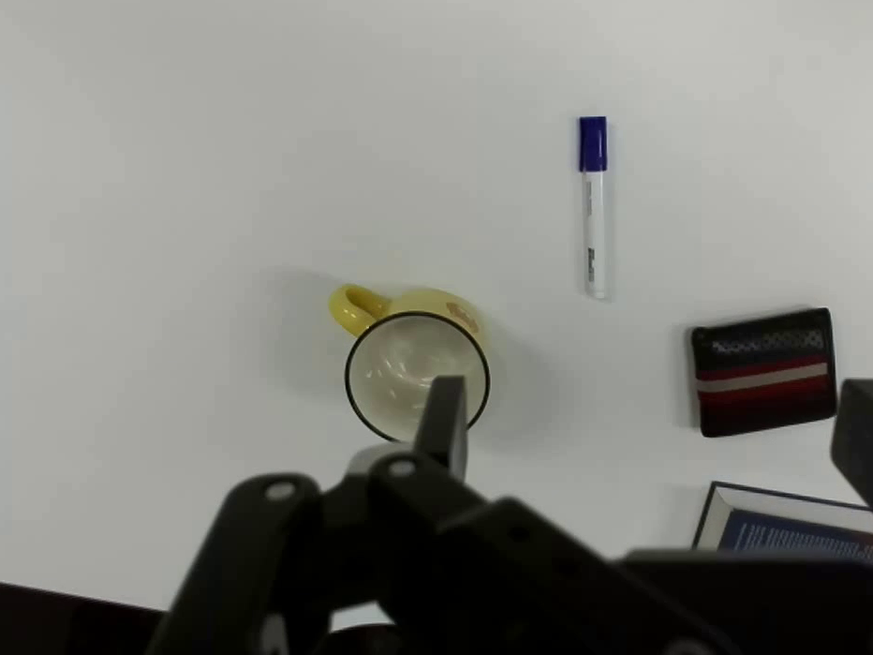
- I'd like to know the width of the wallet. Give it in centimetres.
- 10.7 cm.
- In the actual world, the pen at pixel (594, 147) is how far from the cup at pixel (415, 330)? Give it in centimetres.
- 18.4 cm.
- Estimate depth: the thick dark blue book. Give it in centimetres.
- 54.0 cm.
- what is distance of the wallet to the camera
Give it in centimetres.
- 52.8 cm.
